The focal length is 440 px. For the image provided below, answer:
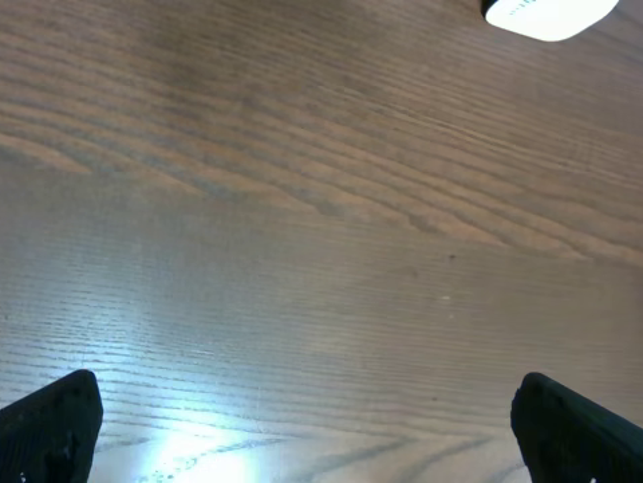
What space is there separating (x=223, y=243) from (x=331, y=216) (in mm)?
86

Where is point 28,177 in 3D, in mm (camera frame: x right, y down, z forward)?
(-191, -41, 274)

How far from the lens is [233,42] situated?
30.8 cm

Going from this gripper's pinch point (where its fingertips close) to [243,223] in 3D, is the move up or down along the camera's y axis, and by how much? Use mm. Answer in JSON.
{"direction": "up", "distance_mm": 47}

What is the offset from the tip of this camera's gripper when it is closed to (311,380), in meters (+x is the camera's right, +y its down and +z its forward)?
(-0.004, 0.077, 0.254)

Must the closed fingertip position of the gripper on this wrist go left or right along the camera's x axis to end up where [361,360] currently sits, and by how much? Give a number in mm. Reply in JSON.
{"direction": "right", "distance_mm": 37}

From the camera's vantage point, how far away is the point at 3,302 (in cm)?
27.5

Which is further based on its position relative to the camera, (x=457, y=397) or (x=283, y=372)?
(x=457, y=397)

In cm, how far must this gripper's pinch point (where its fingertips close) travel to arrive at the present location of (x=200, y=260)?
23.5

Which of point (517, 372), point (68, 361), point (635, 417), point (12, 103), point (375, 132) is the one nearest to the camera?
point (12, 103)

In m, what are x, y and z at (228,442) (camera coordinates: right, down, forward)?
(-0.072, 0.154, 0.331)

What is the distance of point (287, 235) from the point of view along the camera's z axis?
333mm

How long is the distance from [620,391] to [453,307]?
0.231m

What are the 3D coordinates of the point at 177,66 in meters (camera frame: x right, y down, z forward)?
(-0.100, -0.121, 0.298)

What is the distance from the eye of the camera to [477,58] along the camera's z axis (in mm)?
373

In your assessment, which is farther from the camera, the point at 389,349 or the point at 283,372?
the point at 389,349

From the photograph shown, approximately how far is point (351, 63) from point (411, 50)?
54 millimetres

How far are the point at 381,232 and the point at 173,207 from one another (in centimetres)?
16.3

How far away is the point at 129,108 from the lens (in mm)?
290

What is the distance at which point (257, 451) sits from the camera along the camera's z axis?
1.114 ft

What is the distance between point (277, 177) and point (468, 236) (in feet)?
0.577

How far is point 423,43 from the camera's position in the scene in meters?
0.356

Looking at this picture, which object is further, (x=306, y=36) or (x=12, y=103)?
(x=306, y=36)

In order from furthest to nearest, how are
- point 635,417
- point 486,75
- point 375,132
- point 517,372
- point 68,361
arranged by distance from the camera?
1. point 635,417
2. point 517,372
3. point 486,75
4. point 375,132
5. point 68,361

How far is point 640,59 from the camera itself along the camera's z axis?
0.430m

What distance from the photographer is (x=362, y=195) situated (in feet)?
1.146

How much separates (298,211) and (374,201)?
6.4cm
